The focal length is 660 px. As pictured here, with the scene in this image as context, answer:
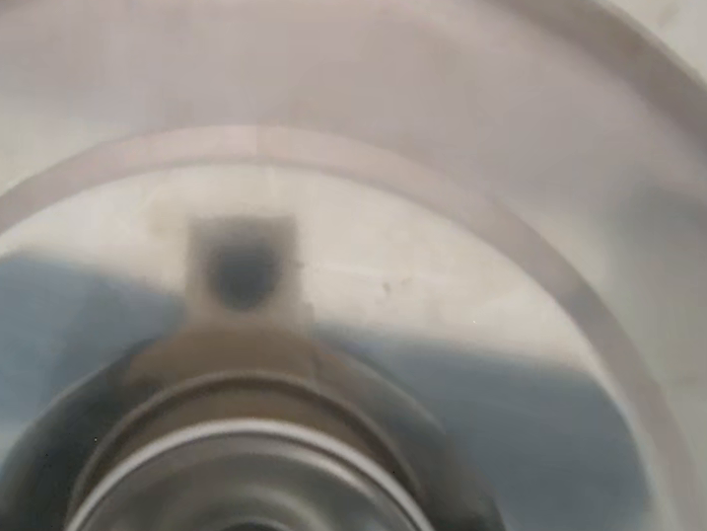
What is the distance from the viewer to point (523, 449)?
111 mm

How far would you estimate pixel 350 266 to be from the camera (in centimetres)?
11.1

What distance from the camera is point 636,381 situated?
0.376 feet

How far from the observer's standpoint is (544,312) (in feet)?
0.37

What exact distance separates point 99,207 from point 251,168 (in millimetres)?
27

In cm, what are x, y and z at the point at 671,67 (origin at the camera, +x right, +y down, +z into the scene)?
(4.9, -3.0, 11.6)

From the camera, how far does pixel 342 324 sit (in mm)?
111

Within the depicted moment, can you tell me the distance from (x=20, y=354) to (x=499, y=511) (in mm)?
80

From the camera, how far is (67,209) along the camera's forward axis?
0.340ft

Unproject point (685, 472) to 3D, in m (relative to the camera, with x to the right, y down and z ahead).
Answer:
(0.050, 0.030, 0.116)

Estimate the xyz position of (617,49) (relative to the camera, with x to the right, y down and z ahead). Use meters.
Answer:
(0.041, -0.033, 0.114)

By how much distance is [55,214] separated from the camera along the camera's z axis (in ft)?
0.34

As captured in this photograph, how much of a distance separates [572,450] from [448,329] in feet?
0.08

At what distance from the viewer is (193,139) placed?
110 millimetres

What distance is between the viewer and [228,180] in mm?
110
